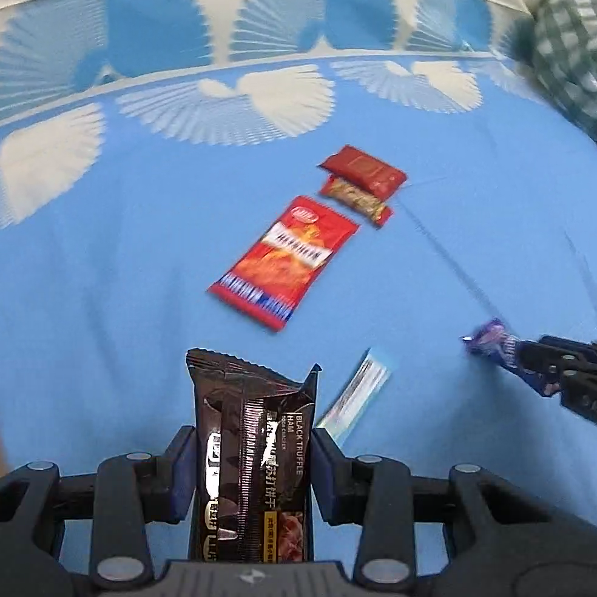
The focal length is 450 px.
### What is the distance between the camera and the long red packet @ 272,277 in metres? No need to be exact.
0.35 m.

### Please tell me the depth of the square red packet @ 380,179 as seen from the camera. (Unit: metres) No need to be exact.
0.42 m.

### open gripper how much for the long red packet @ 272,277 in metres? No need to be exact.
0.06 m.

